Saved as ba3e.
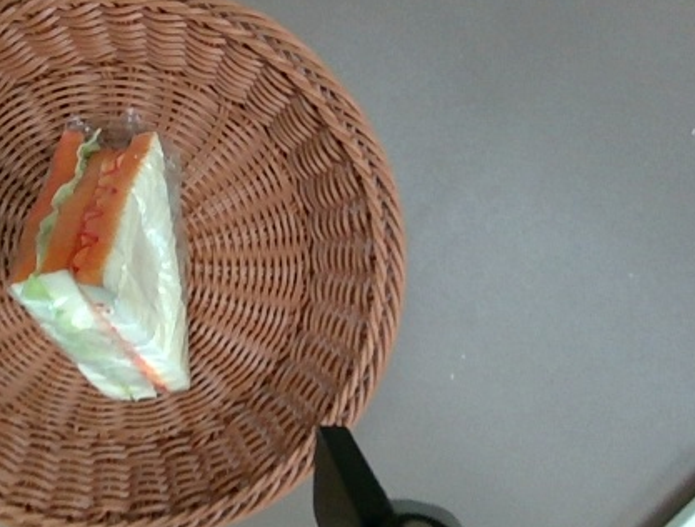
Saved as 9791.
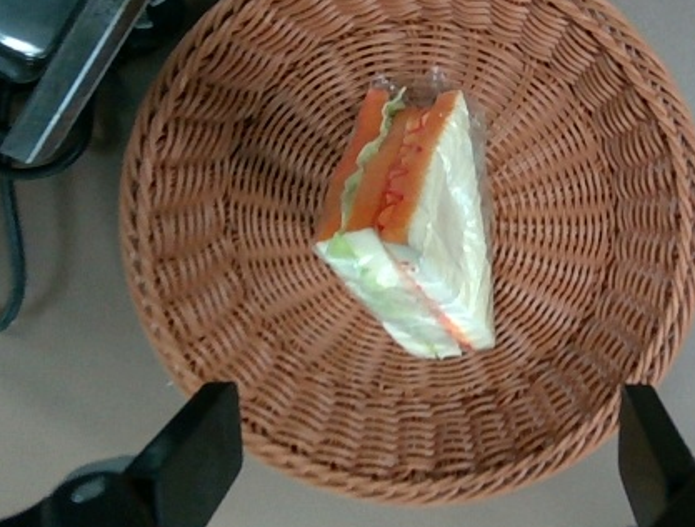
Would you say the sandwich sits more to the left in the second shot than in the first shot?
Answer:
No
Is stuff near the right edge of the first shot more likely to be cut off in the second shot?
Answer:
Yes
